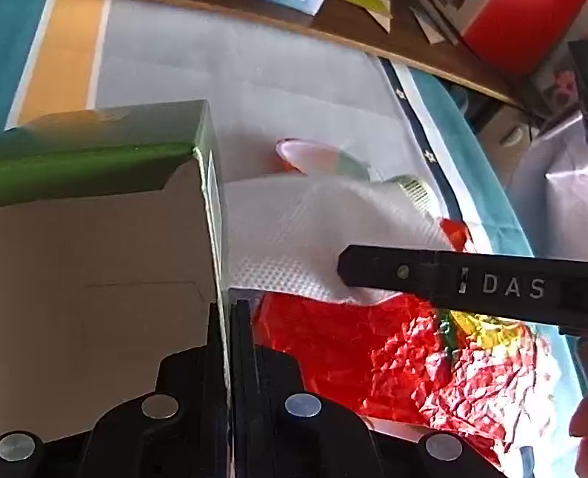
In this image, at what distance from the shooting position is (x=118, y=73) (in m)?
0.31

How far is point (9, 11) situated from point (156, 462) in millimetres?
380

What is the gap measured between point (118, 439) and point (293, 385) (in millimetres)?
37

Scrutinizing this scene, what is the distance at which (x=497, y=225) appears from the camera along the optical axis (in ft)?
1.44

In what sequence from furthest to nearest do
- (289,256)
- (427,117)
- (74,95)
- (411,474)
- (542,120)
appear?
(542,120)
(427,117)
(74,95)
(289,256)
(411,474)

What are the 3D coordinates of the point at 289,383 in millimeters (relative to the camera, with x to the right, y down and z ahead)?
(0, 30, 91)

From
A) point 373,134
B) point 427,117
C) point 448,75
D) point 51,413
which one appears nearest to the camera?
point 51,413

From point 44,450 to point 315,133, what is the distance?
0.34 m

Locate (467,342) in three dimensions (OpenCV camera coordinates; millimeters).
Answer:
(84, 50, 203)

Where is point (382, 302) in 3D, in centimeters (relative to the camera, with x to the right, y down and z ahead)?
(3.8, 2.7, 19.2)

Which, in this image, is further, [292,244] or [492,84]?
[492,84]

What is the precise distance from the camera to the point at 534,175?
0.66 meters

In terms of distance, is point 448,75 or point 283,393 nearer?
point 283,393

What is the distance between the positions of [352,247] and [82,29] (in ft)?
0.95

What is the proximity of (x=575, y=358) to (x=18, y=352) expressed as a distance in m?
0.49

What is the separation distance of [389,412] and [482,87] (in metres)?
0.54

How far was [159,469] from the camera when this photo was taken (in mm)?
68

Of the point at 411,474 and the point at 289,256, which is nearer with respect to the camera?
the point at 411,474

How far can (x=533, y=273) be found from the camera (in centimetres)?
12.4

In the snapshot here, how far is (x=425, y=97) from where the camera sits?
0.51m

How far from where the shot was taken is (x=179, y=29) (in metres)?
0.37

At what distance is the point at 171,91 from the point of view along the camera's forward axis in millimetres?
327

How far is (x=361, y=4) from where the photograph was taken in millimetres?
524
